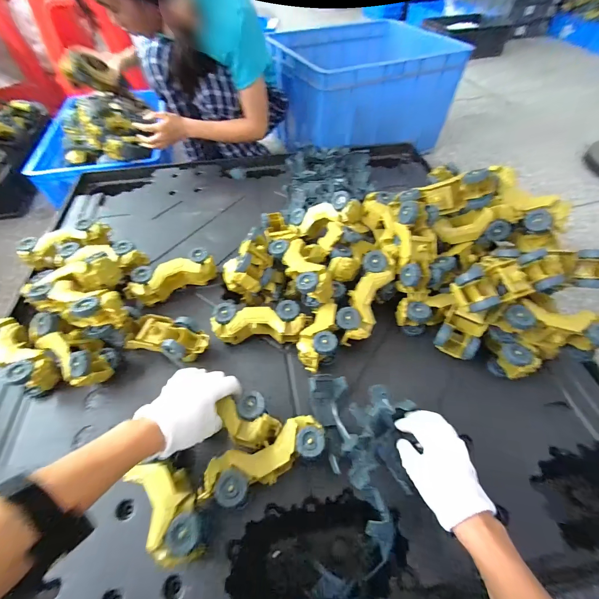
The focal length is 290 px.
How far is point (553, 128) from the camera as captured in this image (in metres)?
1.173

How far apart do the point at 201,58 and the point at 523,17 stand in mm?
2255

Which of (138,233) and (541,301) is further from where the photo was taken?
(138,233)

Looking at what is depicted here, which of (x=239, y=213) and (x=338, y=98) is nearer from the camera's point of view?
(x=239, y=213)

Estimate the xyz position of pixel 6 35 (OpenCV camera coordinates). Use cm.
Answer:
(-121.3, -109.6, 121.8)

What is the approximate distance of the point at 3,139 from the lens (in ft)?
3.156

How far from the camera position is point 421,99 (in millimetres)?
974

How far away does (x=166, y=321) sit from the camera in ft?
1.692

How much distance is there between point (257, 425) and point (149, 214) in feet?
2.140

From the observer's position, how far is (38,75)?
4.385ft

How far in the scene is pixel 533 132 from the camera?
1.199 m

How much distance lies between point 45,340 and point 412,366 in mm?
625

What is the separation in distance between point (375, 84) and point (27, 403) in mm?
1143

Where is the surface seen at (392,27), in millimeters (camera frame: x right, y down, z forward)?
(361, -1054, 1137)

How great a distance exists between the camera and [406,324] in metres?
0.543

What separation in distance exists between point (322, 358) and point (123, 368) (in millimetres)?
347

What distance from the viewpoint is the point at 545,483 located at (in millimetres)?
415

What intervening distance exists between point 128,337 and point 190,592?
1.187ft

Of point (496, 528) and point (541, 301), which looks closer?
point (496, 528)

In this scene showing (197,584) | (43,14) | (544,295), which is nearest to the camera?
(197,584)

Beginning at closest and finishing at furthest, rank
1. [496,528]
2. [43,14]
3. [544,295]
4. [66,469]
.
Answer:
[66,469] < [496,528] < [544,295] < [43,14]

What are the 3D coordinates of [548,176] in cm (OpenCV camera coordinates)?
(90.7, -44.7, 107.1)

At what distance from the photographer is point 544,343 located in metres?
0.456
